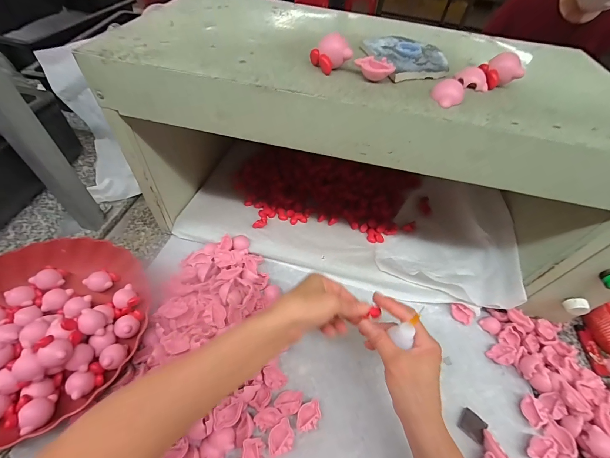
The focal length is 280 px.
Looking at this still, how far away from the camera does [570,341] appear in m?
0.45

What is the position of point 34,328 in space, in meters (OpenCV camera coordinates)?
(-0.324, 0.119, 0.334)

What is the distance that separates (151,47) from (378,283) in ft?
1.42

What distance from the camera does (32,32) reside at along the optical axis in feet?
2.69

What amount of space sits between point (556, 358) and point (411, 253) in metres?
0.25

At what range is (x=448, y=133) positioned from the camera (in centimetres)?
25.6

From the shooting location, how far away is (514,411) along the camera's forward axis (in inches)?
14.70

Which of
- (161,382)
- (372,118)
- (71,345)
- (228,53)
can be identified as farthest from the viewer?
(71,345)

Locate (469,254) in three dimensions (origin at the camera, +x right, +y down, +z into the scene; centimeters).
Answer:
(28.5, 4.3, 48.3)

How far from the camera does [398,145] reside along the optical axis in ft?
0.90

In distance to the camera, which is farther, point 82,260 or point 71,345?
point 82,260

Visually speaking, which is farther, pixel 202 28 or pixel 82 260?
pixel 82 260

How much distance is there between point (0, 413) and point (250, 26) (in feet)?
1.75

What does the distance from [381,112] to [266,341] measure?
0.780ft

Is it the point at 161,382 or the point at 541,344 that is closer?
the point at 161,382

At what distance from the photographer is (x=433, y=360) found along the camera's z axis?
0.964ft

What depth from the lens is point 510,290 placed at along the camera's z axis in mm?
409

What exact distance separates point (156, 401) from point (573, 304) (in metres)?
0.51

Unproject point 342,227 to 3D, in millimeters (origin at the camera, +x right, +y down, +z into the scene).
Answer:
(70, -3, 516)

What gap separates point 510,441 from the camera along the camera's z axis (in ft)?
1.16

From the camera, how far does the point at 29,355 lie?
1.002 ft

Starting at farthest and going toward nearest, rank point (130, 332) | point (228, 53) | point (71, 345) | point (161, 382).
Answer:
point (130, 332) > point (71, 345) > point (228, 53) > point (161, 382)

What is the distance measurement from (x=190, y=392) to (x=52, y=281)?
1.069 feet
